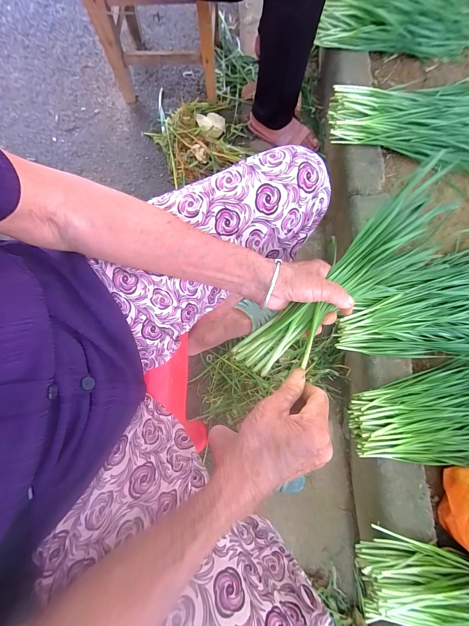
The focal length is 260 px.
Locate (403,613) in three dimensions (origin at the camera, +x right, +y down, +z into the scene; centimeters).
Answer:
(27.6, 49.2, 41.8)

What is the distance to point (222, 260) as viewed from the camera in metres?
0.267

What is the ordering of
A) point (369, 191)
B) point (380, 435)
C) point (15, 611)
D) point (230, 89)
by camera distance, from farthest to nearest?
point (230, 89), point (369, 191), point (380, 435), point (15, 611)

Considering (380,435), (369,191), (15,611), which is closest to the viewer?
(15,611)

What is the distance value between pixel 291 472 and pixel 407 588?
460 millimetres

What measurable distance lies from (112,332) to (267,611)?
0.995ft

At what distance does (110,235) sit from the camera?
0.257 m

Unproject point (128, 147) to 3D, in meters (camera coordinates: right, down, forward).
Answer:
(-0.324, -0.507, 0.782)

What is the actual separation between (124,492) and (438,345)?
608mm

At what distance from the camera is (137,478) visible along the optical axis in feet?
0.885

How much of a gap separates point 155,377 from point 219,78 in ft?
3.061

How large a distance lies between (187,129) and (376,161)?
0.523 m

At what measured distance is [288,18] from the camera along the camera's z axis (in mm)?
475

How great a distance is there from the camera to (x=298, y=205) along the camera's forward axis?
303 millimetres

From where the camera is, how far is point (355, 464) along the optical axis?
55.4cm

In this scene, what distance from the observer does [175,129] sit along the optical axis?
29.39 inches

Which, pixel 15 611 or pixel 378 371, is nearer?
pixel 15 611

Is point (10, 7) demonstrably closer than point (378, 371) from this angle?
No

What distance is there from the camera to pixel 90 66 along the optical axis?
82.7cm

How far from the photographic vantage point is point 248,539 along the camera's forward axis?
11.78 inches

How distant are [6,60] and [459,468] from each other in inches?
65.58

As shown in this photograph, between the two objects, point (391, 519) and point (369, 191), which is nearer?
point (391, 519)

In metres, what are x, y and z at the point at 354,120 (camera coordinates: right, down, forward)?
(0.279, -0.447, 0.593)
